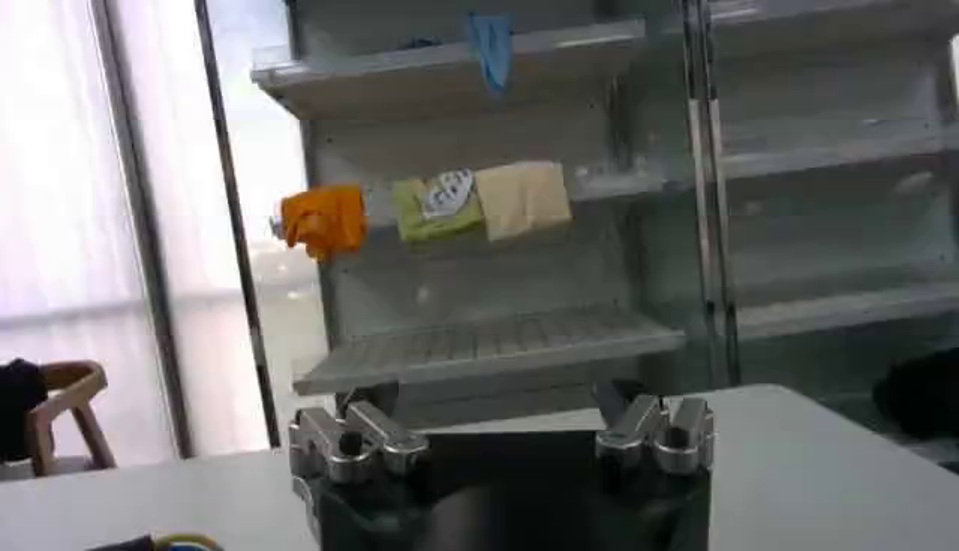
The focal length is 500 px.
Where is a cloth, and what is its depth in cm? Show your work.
Position in the image: (520, 187)
Edges: (483, 206), (564, 190)
Size in the image = √((564 - 483)² + (206 - 190)²) = 83 px
Real size ≈ 18.3 cm
Distance = focal length × real size / size in the image = 500 × 18.3 / 83 = 110.2 cm
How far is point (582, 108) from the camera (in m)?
1.463
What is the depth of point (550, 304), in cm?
149.2
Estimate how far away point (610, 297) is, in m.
1.482
